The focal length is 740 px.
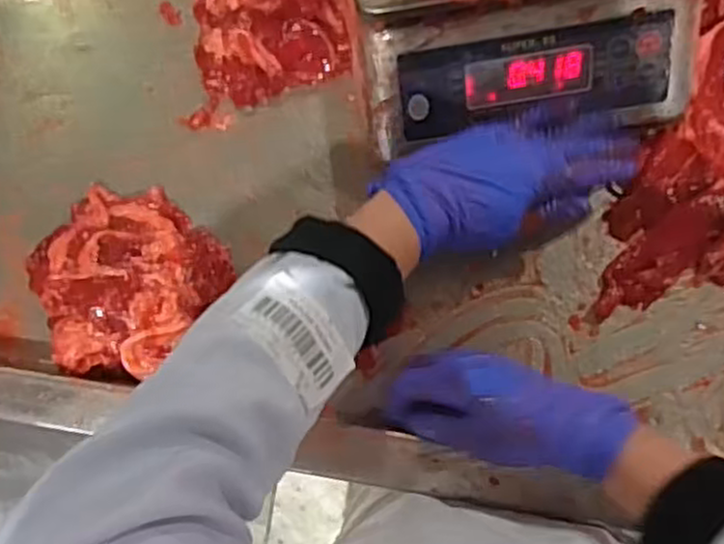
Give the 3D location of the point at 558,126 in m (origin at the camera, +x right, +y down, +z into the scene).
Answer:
(0.134, -0.098, 0.531)

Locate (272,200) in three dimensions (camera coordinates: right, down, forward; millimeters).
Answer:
(-70, -53, 581)

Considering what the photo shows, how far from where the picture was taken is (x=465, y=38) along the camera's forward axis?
1.672ft

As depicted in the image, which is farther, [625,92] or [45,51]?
[45,51]

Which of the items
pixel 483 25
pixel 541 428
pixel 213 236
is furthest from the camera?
pixel 213 236

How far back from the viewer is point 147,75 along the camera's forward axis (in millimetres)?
607

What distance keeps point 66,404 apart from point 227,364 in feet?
0.80

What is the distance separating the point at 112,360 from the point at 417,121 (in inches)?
11.11

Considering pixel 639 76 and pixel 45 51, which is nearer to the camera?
pixel 639 76

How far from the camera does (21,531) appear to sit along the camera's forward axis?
0.882 ft

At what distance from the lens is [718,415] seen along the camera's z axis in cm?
54.0

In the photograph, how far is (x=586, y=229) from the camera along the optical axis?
56.5 centimetres

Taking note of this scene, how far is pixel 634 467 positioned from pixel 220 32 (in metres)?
0.43

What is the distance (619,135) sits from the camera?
0.54 metres

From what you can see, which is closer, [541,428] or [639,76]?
[541,428]

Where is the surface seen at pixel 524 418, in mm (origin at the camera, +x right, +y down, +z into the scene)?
(99, 92, 453)

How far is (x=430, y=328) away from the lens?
555 mm

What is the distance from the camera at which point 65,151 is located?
1.984ft

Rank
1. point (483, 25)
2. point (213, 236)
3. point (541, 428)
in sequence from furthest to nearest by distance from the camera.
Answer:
point (213, 236) > point (483, 25) > point (541, 428)

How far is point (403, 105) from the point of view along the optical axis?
0.53 metres

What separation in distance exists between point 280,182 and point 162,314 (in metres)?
0.14

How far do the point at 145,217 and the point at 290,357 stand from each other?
0.798ft

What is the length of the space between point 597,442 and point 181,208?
34.9 cm
